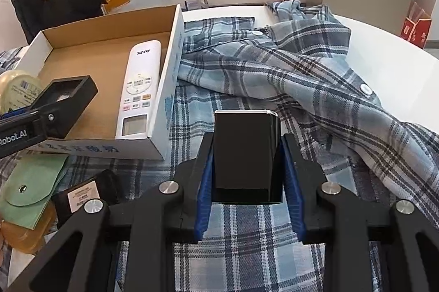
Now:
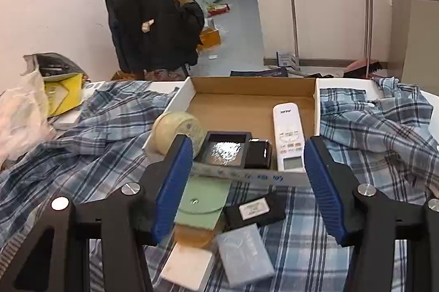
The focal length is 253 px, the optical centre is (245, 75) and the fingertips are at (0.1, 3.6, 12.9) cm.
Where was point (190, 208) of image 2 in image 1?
[16, 200]
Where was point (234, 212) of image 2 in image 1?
[64, 202]
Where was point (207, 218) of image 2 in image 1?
[32, 212]
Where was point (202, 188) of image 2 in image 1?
[33, 169]
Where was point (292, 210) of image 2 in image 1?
[138, 195]
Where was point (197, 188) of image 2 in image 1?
[29, 169]
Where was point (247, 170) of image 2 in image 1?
[71, 140]
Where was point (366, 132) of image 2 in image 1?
[242, 69]
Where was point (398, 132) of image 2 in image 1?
[295, 66]
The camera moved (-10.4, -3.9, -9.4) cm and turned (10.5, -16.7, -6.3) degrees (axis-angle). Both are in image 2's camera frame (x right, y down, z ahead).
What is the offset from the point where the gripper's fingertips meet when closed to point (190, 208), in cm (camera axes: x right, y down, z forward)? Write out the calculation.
Same point in image 1: (16, 200)
Lens distortion: too large to triangulate
Estimated depth: about 25.8 cm
Right of the camera: about -6.3 cm
Down from the camera: about 15.4 cm
From the fingertips = (right, down, depth) - fingertips = (-6.3, 15.4, 25.8) - (0.1, 3.6, 12.9) = (-6.4, 11.8, 12.9) cm
Would closing now pinch that exact spot? no
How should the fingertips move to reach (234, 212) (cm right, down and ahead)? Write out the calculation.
Same point in image 1: (64, 202)
Lens distortion: too large to triangulate
Estimated depth: about 26.1 cm
Right of the camera: about -1.3 cm
Down from the camera: about 15.9 cm
From the fingertips = (right, down, depth) - fingertips = (-1.3, 15.9, 26.1) - (0.1, 3.6, 12.9) = (-1.4, 12.3, 13.2) cm
Would closing now pinch that exact spot? no
